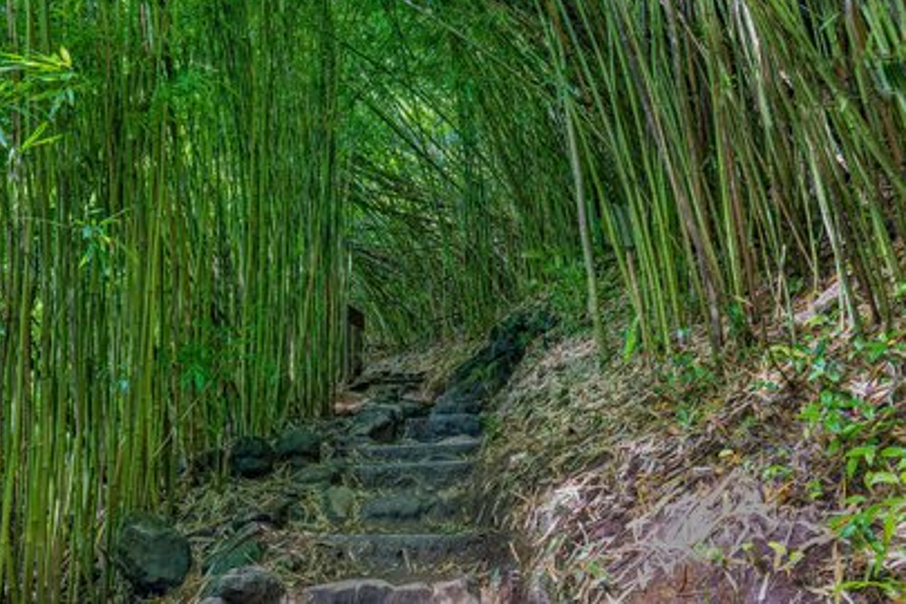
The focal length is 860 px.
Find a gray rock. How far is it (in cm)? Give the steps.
Pixel: (151, 553)
Endpoints: (126, 515), (175, 587)
Span in the image = √((175 − 126)² + (587 − 515)²) = 87 px
Physical span ≈ 46.5 cm
Distance = focal length × physical span / span in the image = 860 × 46.5 / 87 = 459.7 cm
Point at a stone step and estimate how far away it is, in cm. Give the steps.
Pixel: (403, 549)
Endpoints: (318, 542), (477, 549)
Span in the image = √((477 − 318)² + (549 − 542)²) = 159 px
Physical span ≈ 88.4 cm
Distance = focal length × physical span / span in the image = 860 × 88.4 / 159 = 478.1 cm
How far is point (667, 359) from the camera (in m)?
4.357
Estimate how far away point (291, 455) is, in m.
5.961
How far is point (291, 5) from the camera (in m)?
6.455
